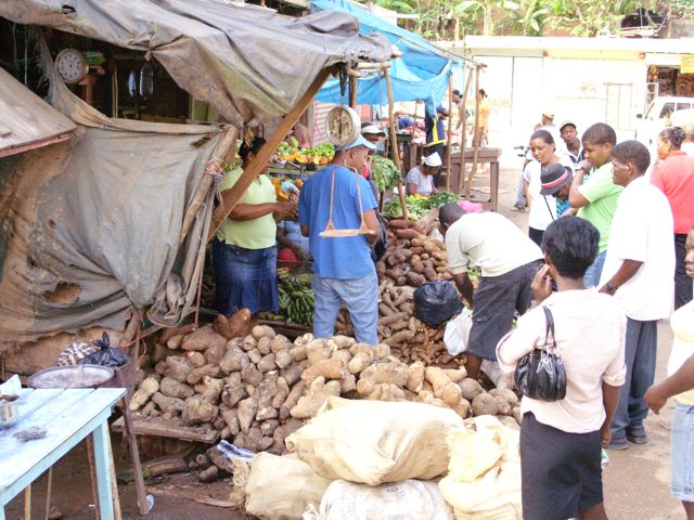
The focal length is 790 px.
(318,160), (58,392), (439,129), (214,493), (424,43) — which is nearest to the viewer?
(58,392)

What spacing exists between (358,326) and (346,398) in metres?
1.30

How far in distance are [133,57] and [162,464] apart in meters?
3.18

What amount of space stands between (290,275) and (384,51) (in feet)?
8.34

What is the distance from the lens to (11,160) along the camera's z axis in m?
5.27

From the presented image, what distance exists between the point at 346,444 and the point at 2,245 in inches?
109

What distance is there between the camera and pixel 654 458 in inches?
216

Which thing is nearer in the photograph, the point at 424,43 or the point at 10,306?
the point at 10,306

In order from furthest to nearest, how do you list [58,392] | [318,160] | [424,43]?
1. [424,43]
2. [318,160]
3. [58,392]

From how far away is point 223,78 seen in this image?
506cm

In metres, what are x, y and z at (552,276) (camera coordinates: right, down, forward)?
(0.88, 0.07, 3.39)

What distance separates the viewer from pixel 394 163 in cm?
1142

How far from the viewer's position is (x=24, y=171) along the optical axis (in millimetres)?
5262

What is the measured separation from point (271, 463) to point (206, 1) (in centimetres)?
380

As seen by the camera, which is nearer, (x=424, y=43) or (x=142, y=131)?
(x=142, y=131)

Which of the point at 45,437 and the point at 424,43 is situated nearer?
the point at 45,437

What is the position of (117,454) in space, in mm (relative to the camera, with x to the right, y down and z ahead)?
(-1582, 1343, 5477)

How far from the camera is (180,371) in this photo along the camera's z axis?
555cm

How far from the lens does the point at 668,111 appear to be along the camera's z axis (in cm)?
2188

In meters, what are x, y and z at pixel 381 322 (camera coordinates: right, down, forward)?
(0.32, 0.58, 7.36)

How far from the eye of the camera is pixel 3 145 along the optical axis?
4.42m

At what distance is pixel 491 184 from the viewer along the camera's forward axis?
13922 mm

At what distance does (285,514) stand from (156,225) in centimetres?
195
